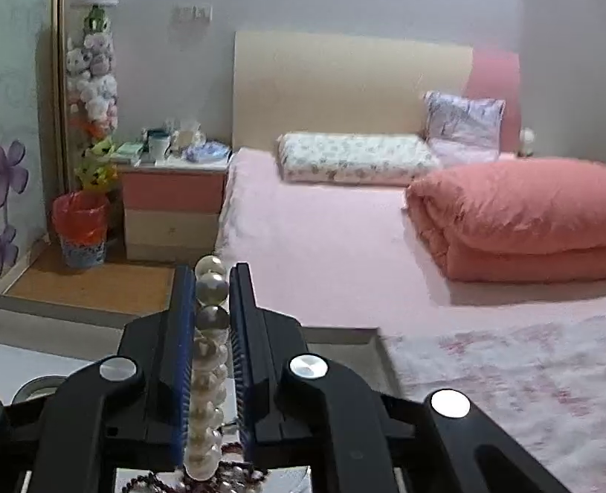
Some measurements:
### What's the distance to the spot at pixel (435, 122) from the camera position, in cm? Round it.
204 centimeters

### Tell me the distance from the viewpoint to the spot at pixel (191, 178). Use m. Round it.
1.83 meters

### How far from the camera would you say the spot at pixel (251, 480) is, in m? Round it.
0.23 meters

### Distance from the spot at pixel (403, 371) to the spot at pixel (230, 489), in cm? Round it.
17 centimeters

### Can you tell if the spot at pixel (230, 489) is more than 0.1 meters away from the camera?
Yep

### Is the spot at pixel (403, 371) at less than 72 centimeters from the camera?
Yep

